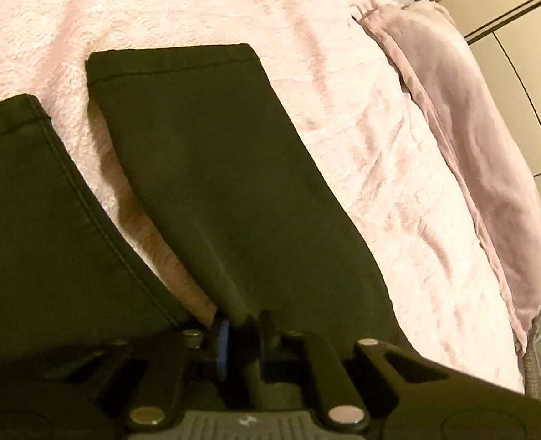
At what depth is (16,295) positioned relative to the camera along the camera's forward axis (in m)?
0.100

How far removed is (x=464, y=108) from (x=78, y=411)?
545 mm

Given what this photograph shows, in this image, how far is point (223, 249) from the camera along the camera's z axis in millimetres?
163

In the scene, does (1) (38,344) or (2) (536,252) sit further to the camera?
(2) (536,252)

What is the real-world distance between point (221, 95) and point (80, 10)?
10.6cm

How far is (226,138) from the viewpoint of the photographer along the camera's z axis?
18.8 cm

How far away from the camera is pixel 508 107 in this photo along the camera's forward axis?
138.6cm

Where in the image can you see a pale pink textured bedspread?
(412,199)

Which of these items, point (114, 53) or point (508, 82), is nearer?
point (114, 53)

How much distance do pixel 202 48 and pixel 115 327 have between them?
17.6 cm

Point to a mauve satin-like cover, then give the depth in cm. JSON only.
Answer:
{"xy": [477, 136], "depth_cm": 45.1}

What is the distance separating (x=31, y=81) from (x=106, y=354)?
5.50 inches

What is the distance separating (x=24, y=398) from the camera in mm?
50

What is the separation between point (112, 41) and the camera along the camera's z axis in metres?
0.163

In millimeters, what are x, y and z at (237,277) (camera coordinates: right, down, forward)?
(-16, 28, 162)

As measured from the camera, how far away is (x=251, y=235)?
0.577ft

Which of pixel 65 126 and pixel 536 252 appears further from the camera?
pixel 536 252

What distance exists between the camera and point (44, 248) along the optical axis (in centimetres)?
11.3

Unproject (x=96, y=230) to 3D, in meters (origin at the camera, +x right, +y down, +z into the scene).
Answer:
(-0.072, 0.004, 0.128)
